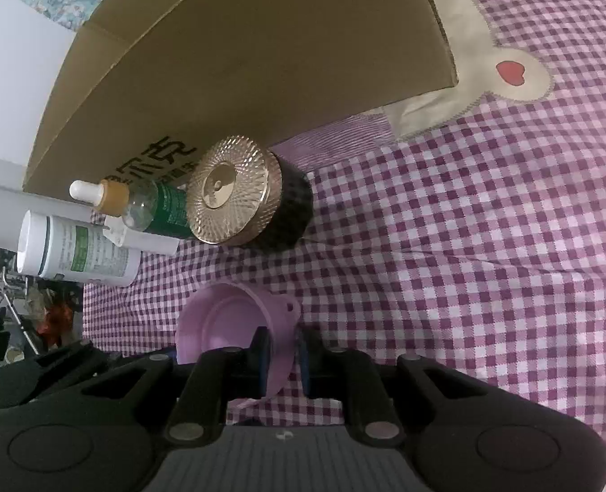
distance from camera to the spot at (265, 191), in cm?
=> It's 13.5 cm away.
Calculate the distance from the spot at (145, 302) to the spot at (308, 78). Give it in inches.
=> Roughly 7.8 in.
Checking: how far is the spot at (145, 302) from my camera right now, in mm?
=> I'd estimate 231 mm.
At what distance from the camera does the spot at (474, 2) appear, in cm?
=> The camera is 12.7 cm from the spot at (474, 2).
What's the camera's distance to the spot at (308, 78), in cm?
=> Estimated at 13.0 cm.
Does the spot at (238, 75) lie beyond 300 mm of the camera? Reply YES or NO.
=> NO
